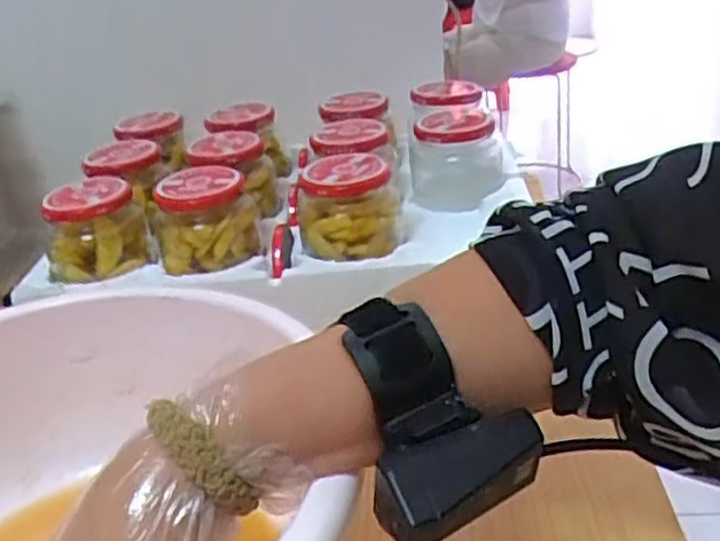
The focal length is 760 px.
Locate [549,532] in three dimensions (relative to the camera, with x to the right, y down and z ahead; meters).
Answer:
(0.106, 0.146, 0.421)

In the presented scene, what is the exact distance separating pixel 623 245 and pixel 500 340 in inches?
2.54

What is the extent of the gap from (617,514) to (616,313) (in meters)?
0.179

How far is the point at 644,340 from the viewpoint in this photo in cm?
29.8

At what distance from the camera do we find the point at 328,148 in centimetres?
65.1

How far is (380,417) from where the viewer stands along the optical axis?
0.989ft

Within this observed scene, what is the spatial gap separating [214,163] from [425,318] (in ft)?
1.261

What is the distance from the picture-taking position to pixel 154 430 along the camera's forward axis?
283 mm

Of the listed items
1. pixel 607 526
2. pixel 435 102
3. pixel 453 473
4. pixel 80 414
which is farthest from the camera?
pixel 435 102

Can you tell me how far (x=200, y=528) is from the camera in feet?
0.912

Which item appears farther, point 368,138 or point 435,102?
point 435,102

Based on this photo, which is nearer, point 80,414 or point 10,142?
point 80,414

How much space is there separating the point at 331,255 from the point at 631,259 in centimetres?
30.4

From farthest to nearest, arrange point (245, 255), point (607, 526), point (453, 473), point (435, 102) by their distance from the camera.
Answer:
1. point (435, 102)
2. point (245, 255)
3. point (607, 526)
4. point (453, 473)

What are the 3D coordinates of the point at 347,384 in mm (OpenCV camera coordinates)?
(-5, 45, 296)

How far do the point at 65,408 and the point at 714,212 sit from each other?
40.2cm

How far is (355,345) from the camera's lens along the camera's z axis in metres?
0.303

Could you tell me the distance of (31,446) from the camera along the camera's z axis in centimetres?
49.3

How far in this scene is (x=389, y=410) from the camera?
303 millimetres

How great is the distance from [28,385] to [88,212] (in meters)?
0.149

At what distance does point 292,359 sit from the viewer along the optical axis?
30.7 centimetres

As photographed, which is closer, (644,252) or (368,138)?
(644,252)

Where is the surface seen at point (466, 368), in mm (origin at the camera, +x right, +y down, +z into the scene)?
(44, 40, 311)
